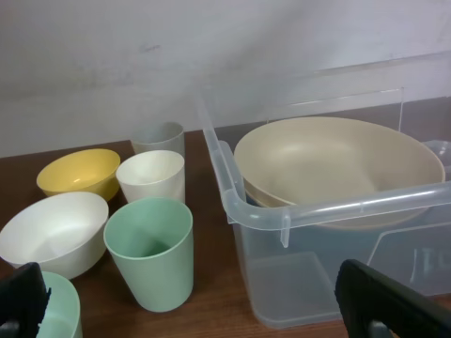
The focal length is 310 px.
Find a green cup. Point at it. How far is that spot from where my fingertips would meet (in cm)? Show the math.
Where the fingertips would meet: pixel (192, 277), depth: about 9.5 cm
Green cup: pixel (148, 234), depth: about 29.6 cm
Ahead = object depth - fingertip depth = 29.6 - 9.5 = 20.1 cm
Right of the fingertips: about -4.4 cm
Down from the fingertips: about 2.9 cm
Distance = sqrt(ahead^2 + right^2 + down^2) = sqrt(20.1^2 + (-4.4)^2 + 2.9^2) = 20.8 cm
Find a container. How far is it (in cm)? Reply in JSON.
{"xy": [424, 95], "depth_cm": 41.9}
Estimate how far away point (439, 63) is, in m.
0.399
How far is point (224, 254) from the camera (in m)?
0.318
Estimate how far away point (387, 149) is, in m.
0.358
